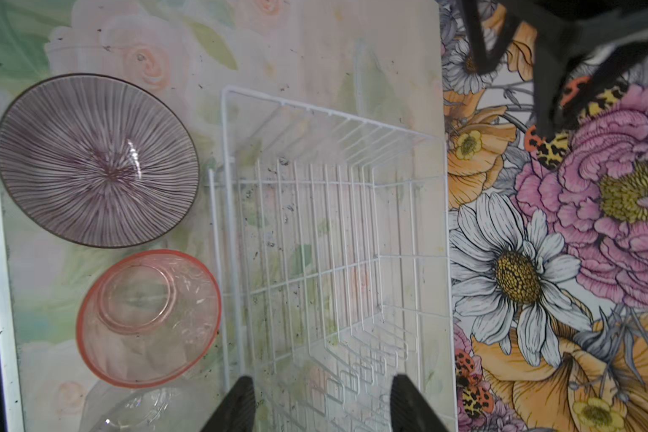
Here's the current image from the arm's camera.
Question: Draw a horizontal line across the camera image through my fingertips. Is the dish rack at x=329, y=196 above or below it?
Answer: above

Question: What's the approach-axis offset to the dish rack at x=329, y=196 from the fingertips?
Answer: 0.325 meters

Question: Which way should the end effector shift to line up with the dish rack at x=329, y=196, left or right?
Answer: right

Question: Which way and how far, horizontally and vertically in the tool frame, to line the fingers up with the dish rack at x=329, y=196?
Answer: right 0.014 meters and down 0.057 meters

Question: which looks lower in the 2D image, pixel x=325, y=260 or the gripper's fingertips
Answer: the gripper's fingertips

